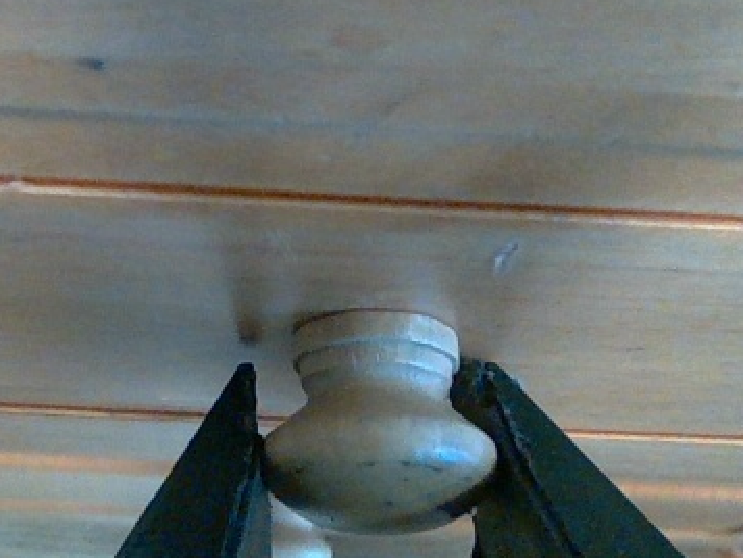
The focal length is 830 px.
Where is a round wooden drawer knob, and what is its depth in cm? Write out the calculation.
Position in the image: (377, 423)
Endpoints: (380, 311), (380, 531)
Size in pixels = 531 − 311 = 220 px
True size ≈ 2.2 cm
Depth = focal length × true size / size in pixels = 830 × 2.2 / 220 = 8.3 cm
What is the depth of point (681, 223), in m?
0.066
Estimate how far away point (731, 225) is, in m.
0.066
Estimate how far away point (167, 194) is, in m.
0.065
